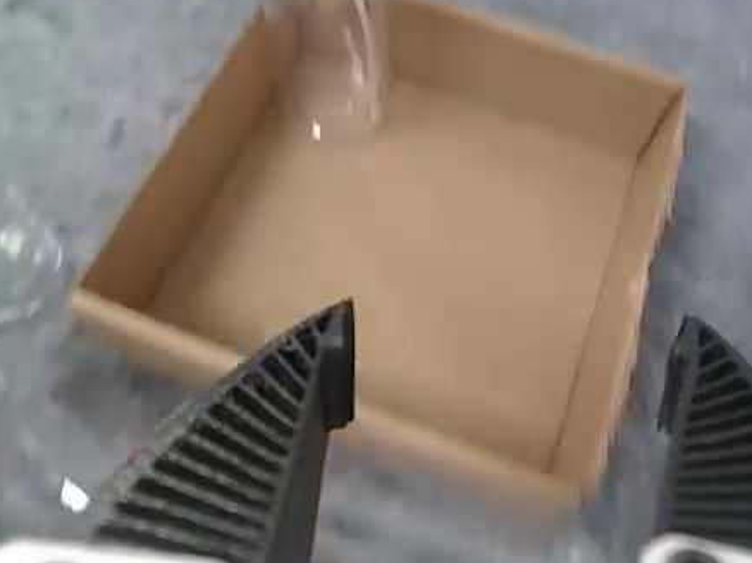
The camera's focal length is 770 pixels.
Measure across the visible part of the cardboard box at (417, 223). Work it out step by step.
Real size ≈ 17.2 cm
Edge pixels: (175, 142), (642, 300)
Size in the image = √((642 − 175)² + (300 − 142)²) = 493 px
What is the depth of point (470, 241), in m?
0.305
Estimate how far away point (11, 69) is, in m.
0.325
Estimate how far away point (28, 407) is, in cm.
25.8
